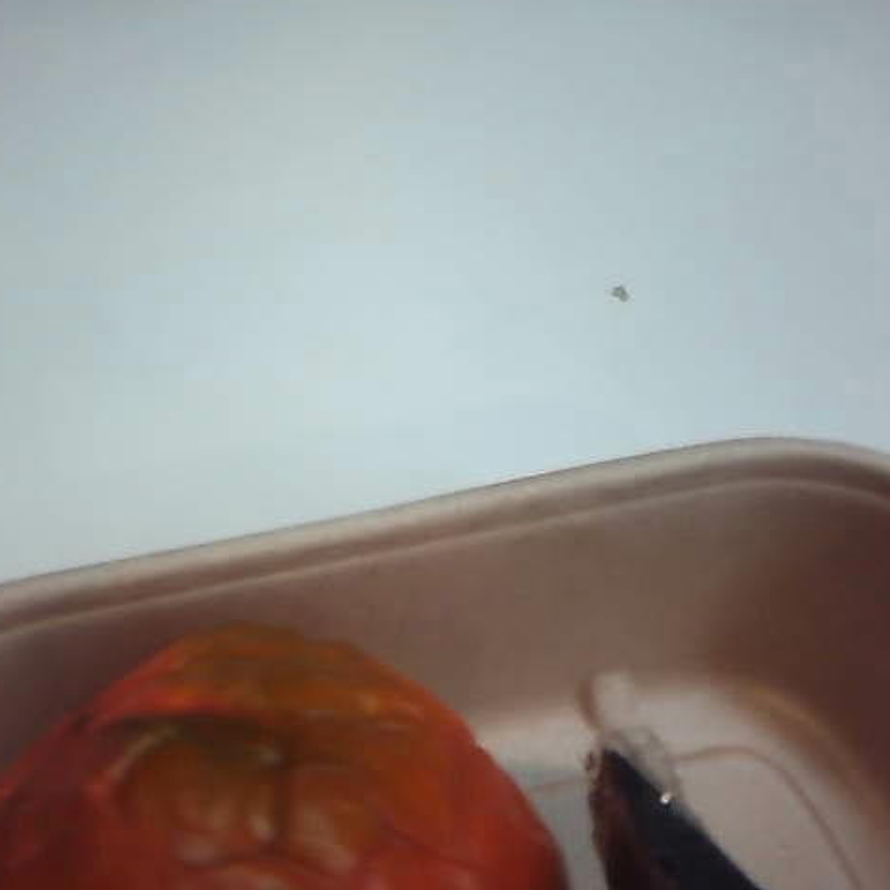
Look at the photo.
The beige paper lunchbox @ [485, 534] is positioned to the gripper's right.
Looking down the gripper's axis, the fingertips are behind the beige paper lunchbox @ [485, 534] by 48mm.
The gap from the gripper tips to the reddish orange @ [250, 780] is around 20mm.
